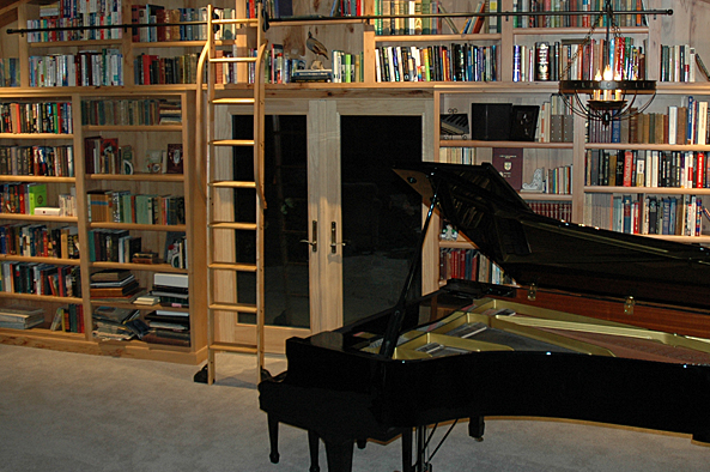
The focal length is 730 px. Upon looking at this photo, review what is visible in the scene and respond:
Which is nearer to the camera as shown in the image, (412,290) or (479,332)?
(479,332)

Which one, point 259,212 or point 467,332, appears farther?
point 259,212

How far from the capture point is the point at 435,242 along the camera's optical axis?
5.02 m

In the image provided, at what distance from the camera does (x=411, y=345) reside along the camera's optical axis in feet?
11.2

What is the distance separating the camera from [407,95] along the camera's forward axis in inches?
195

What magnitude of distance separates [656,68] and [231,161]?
120 inches

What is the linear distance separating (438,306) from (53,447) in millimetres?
2328

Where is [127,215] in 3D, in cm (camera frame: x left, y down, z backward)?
(175, -17, -568)

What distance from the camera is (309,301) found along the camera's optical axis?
5.50 m

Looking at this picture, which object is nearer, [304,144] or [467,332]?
[467,332]

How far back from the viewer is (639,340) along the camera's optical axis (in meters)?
3.53

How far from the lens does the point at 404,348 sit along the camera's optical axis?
337 centimetres

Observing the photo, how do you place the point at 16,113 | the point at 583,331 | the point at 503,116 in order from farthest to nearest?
the point at 16,113, the point at 503,116, the point at 583,331

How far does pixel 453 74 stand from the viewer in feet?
15.8

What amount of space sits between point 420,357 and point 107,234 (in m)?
3.37

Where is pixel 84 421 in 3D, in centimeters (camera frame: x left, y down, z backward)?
(165, 113, -459)

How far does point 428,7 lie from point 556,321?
2.30 meters

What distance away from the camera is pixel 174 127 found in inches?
212

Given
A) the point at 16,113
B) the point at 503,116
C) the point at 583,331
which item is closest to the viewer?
the point at 583,331

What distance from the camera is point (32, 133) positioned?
18.9ft

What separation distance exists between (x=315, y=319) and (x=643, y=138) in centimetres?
263

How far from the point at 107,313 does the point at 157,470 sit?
2.15m

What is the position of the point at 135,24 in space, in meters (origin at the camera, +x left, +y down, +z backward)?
(1.56, -1.51, -5.16)
